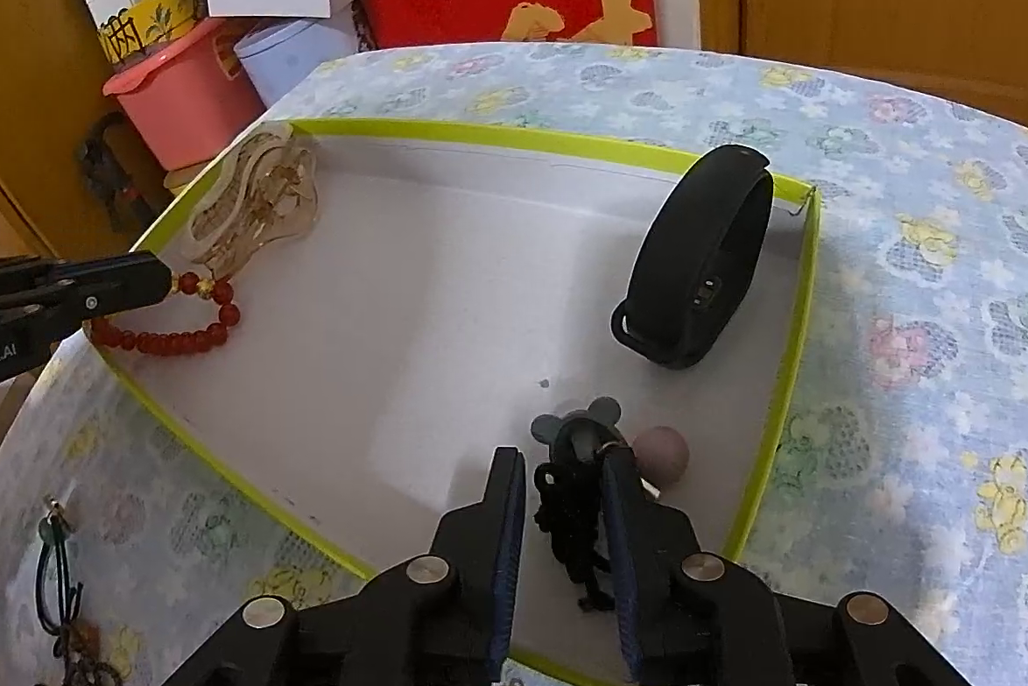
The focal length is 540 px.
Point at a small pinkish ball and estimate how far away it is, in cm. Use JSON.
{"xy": [665, 453], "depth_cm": 13.1}
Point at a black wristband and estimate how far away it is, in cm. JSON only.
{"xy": [700, 269], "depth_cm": 12.1}
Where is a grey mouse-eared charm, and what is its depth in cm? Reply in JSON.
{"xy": [577, 431], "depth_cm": 12.8}
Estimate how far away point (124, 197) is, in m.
0.638
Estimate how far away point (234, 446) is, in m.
0.163
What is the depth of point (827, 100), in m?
0.234
